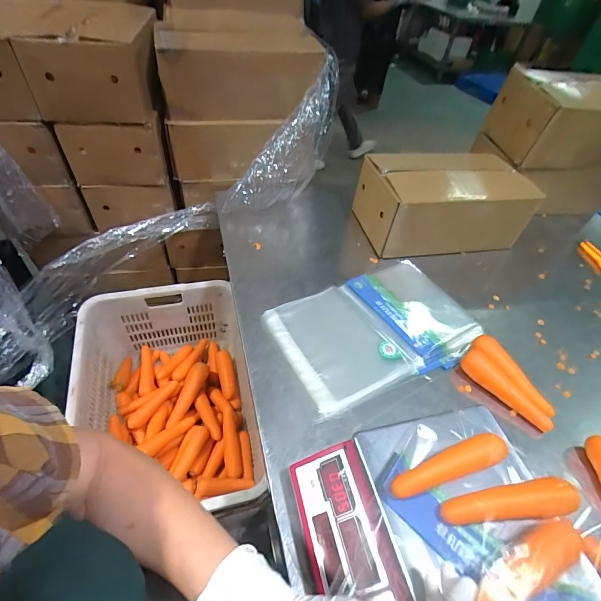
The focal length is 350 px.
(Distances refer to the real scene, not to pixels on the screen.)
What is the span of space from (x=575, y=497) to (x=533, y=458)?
227mm

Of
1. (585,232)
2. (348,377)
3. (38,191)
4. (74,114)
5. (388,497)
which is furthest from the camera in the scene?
(585,232)

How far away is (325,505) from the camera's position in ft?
1.572

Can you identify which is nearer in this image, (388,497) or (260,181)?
(388,497)

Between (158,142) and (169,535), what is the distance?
38.47 inches

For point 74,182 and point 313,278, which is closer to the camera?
point 313,278

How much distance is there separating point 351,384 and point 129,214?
0.866 metres

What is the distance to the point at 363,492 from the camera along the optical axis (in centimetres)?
46.8

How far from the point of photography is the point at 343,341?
0.732 metres

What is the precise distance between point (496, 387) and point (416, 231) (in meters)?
0.419

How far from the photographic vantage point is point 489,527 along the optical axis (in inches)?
16.96

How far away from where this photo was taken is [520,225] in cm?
96.1

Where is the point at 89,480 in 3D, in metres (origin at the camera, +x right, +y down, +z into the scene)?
(-0.183, 0.157, 0.308)

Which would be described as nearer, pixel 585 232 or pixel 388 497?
pixel 388 497

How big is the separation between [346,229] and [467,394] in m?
0.533

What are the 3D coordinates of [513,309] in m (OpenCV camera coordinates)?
(0.523, 0.021, 0.869)

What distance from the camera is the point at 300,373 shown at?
0.677 meters

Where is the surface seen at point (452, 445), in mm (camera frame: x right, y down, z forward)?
(206, 197, 483)

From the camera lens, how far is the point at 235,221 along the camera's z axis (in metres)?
1.036

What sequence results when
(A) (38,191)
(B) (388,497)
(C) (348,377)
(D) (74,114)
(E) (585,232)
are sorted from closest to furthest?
1. (B) (388,497)
2. (C) (348,377)
3. (D) (74,114)
4. (A) (38,191)
5. (E) (585,232)

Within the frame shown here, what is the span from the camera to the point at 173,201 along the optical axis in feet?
3.762

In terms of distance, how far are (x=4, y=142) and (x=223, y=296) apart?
658 mm

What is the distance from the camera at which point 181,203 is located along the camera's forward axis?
3.856 ft
